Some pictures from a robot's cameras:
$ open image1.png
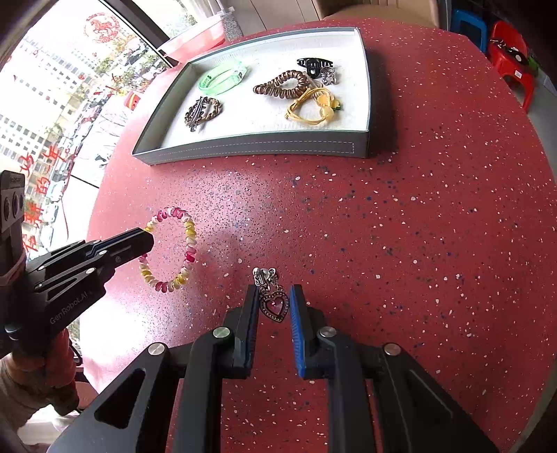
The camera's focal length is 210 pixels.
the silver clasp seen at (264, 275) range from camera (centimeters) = 12.7
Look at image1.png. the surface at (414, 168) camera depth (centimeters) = 14.4
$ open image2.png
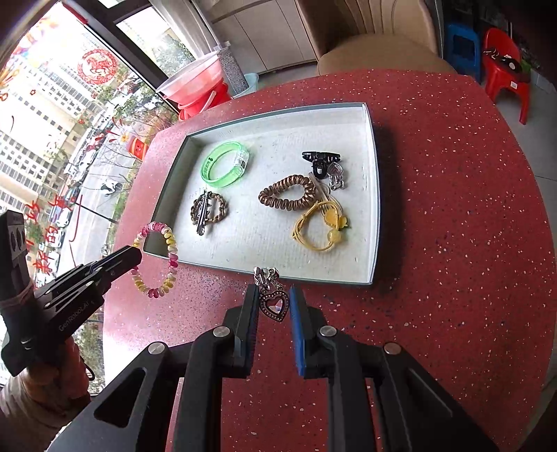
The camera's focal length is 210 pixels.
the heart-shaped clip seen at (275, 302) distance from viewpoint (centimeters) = 12.2
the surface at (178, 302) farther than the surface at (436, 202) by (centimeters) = 8.4
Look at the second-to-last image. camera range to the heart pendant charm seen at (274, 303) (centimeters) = 12.2
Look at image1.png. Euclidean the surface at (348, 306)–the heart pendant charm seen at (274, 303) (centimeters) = 5.8
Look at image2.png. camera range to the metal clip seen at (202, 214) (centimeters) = 27.0
